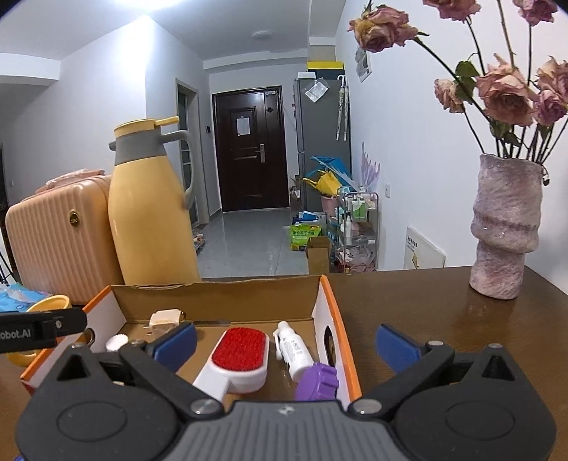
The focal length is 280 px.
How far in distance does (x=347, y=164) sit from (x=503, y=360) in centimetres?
290.6

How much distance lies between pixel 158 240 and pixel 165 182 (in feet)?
0.29

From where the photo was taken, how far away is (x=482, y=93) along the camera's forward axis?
0.21 metres

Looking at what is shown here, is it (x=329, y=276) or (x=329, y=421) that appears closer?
(x=329, y=421)

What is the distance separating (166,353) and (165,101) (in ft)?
10.84

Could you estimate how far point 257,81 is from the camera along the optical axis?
4.12 m

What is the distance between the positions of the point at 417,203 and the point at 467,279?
87.3cm

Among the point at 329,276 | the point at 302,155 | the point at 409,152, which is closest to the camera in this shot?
the point at 329,276

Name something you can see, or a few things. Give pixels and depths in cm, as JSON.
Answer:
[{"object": "red lint brush", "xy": [240, 354], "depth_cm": 23.2}, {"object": "white bottle", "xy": [292, 350], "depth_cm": 27.4}, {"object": "pink vase", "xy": [506, 230], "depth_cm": 32.7}]

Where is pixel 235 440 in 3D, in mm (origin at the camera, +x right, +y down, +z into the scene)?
(-10, 40, 41)

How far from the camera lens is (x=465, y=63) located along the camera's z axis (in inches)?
9.62

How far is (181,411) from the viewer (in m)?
0.05

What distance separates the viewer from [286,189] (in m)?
4.57

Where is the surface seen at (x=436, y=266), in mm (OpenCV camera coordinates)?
(624, 133, 1007)

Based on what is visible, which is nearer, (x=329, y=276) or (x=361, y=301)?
(x=361, y=301)

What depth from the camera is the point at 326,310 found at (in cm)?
30.1

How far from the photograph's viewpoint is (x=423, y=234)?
118.4 cm

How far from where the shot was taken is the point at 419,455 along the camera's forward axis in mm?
33
